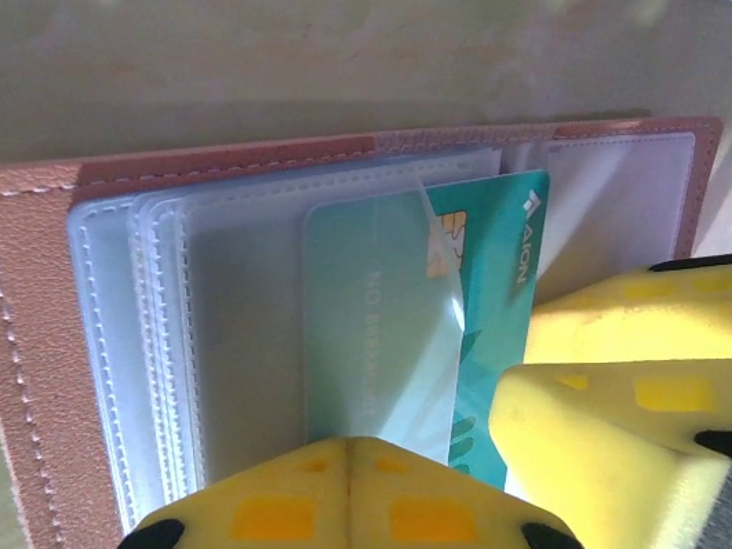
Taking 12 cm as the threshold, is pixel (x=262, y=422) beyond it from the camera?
no
